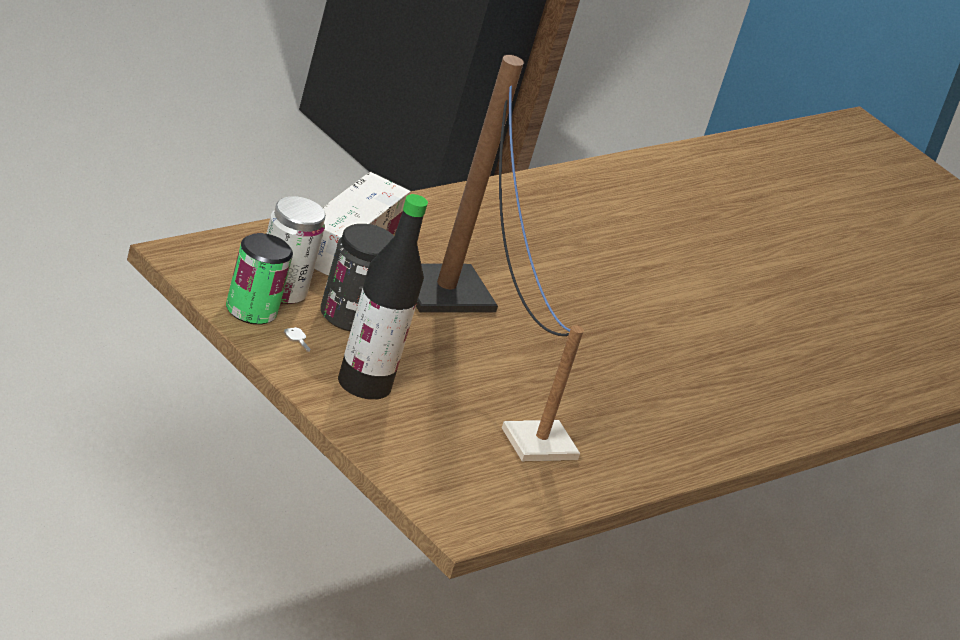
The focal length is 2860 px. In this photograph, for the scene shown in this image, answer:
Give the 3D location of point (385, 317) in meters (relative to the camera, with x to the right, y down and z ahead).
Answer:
(-0.127, -0.003, 3.846)

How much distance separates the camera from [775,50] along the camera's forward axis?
535.6 cm

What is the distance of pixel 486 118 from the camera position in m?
4.043

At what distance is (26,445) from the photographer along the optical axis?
4.648 meters

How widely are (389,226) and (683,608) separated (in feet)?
2.975

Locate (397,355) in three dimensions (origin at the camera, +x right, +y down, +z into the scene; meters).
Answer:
(-0.112, 0.048, 3.896)

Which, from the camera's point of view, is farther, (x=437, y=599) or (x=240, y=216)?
(x=240, y=216)

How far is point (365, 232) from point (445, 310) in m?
0.203

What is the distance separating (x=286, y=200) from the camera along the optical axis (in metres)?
4.029

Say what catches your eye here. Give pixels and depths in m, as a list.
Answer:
- bottle (385, 309): 3.839 m
- key (296, 336): 3.996 m

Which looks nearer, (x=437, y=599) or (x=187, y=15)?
(x=437, y=599)

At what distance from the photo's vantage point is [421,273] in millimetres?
3843

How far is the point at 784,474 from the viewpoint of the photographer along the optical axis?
13.358 ft

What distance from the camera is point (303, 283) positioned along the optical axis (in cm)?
405.1

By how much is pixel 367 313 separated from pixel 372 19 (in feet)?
6.008

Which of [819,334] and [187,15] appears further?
[187,15]

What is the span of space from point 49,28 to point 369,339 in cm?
219.8

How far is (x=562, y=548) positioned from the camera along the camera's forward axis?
4.790 m
